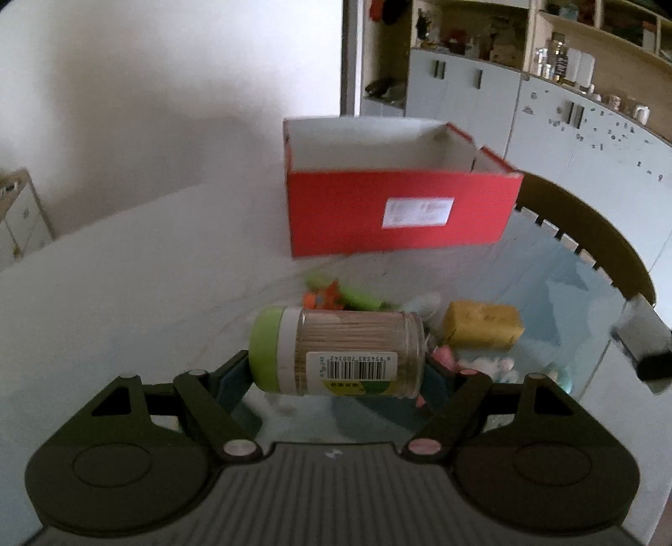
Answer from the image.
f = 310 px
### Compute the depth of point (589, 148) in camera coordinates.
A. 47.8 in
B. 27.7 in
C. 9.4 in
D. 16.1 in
A

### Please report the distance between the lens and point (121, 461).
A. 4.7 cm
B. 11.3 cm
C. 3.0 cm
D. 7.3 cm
A

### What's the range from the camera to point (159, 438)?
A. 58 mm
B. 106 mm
A

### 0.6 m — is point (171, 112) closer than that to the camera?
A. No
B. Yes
A

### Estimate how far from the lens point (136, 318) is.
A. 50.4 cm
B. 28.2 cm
B

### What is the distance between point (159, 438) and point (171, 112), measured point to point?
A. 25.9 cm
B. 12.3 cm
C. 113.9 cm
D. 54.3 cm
C

